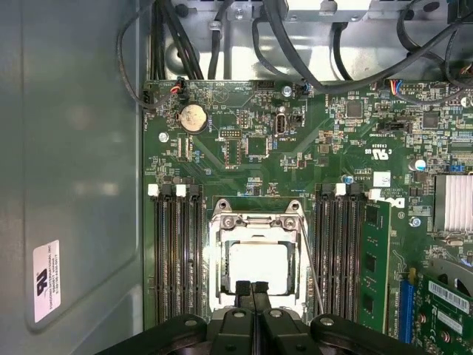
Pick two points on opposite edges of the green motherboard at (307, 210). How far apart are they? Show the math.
Actual span ≈ 22.9 cm
Edges: (143, 207), (447, 213)
Apparent span = sqrt((447 - 143)^2 + (213 - 207)^2) = 304 px
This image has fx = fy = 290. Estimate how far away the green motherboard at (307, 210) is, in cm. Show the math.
Depth = focal length * actual span / apparent span = 290 * 22.9 / 304 = 21.8 cm
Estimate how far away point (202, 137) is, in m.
0.227
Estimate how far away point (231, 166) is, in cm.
22.7
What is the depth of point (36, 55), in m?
0.115
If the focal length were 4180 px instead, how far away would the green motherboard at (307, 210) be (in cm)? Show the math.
Depth = focal length * actual span / apparent span = 4180 * 22.9 / 304 = 314.9 cm
